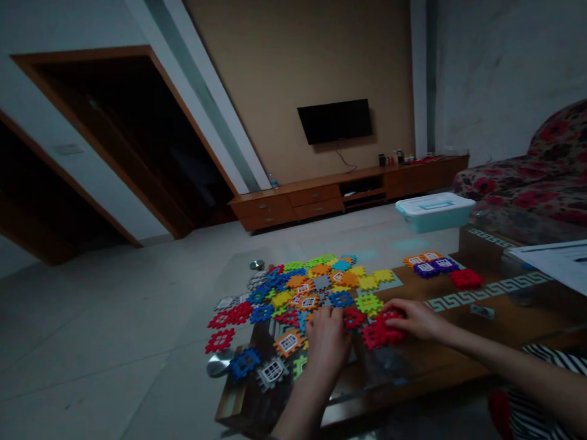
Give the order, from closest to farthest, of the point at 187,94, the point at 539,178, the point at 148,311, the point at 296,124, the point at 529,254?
the point at 529,254, the point at 539,178, the point at 148,311, the point at 187,94, the point at 296,124

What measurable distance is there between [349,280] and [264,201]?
158.6cm

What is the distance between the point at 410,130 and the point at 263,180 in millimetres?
1936

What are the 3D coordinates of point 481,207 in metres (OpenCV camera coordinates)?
(1.110, -0.099, 0.927)

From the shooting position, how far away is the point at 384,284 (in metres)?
0.476

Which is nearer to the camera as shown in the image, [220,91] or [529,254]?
[529,254]

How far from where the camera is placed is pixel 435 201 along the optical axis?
659 millimetres

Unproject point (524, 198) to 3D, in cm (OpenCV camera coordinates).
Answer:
(118.0, -14.5, 74.9)

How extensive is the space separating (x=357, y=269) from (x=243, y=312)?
33.0 centimetres

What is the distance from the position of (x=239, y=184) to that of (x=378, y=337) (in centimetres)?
222.3

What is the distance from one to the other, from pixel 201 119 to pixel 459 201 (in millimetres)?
2109

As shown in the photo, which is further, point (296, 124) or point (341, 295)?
point (296, 124)

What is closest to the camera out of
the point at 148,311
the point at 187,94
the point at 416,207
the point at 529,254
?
the point at 529,254

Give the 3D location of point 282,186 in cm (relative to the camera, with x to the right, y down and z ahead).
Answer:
(-10.3, -50.9, 229.1)

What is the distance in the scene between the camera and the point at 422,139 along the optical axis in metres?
2.044

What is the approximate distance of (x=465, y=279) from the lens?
1.229 feet

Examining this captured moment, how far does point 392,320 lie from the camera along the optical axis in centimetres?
32.3

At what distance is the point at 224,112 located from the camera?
180.5 centimetres

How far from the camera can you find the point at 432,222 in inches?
23.81

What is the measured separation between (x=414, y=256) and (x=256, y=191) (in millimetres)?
2054

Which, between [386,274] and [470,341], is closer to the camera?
[470,341]

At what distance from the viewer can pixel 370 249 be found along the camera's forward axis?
3.593 feet

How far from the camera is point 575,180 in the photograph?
0.727m
